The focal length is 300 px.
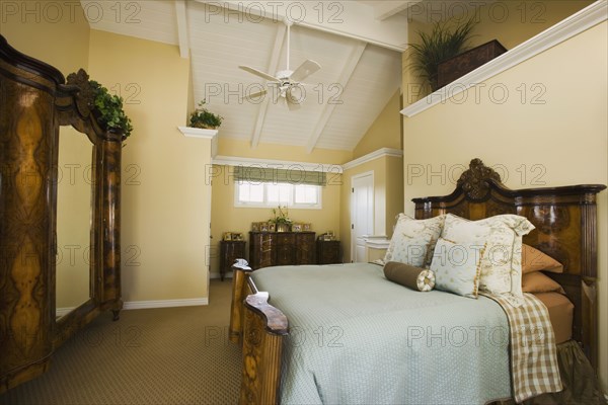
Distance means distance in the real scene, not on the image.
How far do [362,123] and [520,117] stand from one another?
11.7 feet

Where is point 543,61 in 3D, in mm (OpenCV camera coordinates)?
(1746, -1030, 2152)

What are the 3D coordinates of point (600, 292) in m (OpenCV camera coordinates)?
(1.79, 0.54, 1.79)

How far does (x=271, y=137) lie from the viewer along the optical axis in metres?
5.75

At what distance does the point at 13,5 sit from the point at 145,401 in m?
3.06

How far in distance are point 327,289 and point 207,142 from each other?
2793mm

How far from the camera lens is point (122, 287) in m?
3.50

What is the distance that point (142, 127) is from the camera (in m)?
3.58

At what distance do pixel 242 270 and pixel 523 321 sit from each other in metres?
1.83

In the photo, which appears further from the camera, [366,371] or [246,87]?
[246,87]

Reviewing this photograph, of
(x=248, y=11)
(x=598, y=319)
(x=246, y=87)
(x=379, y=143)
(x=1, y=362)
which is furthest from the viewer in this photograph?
(x=379, y=143)

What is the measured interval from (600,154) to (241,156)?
16.3 feet

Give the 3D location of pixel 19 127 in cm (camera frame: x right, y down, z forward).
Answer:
(-148, -39, 154)

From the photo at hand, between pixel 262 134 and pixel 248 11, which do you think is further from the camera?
pixel 262 134

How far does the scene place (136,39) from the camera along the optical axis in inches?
143

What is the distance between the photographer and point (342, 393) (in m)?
1.13

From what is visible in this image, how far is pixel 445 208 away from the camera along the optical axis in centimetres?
288

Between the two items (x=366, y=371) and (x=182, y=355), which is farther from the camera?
(x=182, y=355)

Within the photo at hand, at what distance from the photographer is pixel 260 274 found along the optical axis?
2262mm

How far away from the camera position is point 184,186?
147 inches

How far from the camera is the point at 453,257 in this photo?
5.96ft

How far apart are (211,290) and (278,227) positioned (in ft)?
5.57

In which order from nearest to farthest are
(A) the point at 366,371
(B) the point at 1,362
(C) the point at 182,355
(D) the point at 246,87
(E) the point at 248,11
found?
(A) the point at 366,371 < (B) the point at 1,362 < (C) the point at 182,355 < (E) the point at 248,11 < (D) the point at 246,87
